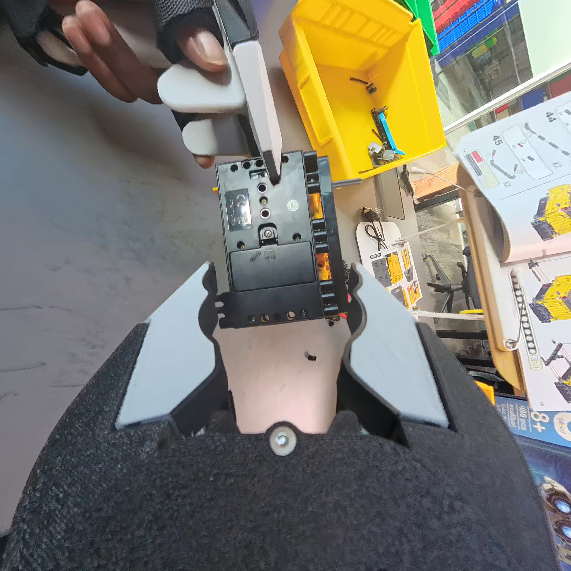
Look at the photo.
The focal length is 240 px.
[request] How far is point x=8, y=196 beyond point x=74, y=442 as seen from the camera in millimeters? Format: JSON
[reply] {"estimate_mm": 101}
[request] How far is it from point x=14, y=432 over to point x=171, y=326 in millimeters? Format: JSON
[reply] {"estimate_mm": 152}
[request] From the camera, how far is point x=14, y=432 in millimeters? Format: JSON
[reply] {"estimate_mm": 143}
